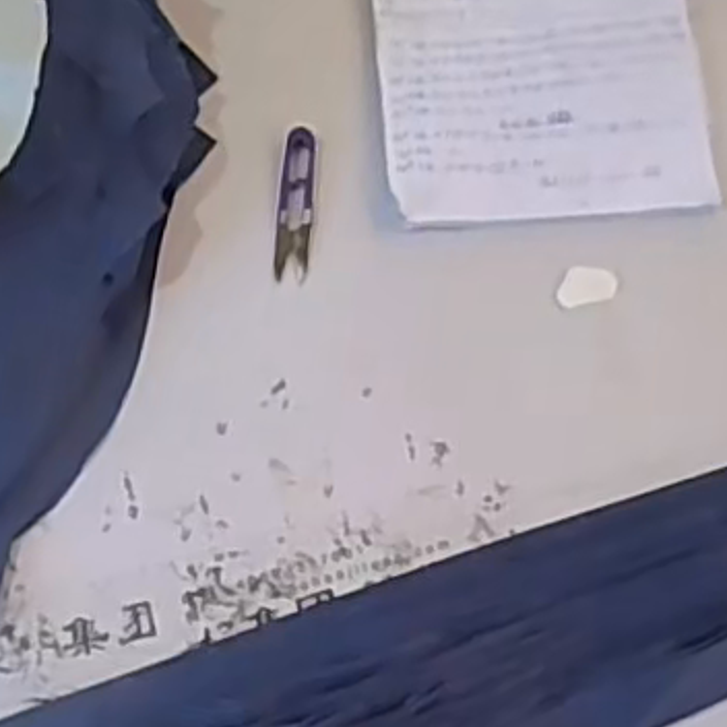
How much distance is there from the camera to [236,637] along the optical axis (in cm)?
66.6

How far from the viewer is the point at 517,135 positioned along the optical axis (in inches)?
31.49

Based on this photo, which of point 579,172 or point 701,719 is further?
point 579,172

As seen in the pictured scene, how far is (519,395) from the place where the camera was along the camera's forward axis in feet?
2.39

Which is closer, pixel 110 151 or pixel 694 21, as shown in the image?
pixel 110 151

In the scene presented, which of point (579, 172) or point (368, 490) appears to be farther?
point (579, 172)

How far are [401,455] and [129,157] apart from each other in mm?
239

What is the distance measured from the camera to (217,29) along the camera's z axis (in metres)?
0.83

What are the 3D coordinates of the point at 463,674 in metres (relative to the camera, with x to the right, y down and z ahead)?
(0.054, 0.166, 0.630)

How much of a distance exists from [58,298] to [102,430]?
0.08m

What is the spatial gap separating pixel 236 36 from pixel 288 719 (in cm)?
46.3

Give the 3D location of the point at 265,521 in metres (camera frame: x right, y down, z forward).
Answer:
(-0.058, 0.093, 0.696)

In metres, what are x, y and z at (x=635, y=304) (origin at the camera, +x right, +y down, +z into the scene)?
(0.168, -0.036, 0.751)

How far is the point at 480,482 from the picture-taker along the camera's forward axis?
706mm

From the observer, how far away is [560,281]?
0.76 meters

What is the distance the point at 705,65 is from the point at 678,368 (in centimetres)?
22.2

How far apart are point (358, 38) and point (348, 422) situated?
10.67 inches

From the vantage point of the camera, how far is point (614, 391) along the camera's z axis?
727 mm

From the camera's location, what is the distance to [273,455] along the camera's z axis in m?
0.71

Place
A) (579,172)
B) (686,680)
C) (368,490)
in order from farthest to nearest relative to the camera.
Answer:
(579,172), (368,490), (686,680)

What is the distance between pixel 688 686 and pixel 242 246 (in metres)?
0.38

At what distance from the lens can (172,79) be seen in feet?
2.51

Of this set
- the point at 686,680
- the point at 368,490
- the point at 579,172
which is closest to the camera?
the point at 686,680
